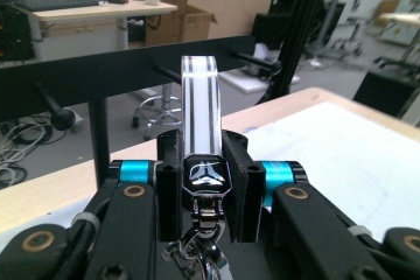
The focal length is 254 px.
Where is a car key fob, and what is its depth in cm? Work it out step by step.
Position in the image: (198, 123)
Endpoints: (196, 261), (199, 56)
Span in pixels = √((199 − 196)² + (261 − 56)²) = 205 px
True span ≈ 8.4 cm
Distance from the camera = focal length × true span / span in pixels = 254 × 8.4 / 205 = 10.4 cm
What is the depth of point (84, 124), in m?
1.58
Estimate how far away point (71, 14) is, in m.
1.09
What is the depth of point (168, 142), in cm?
9.7
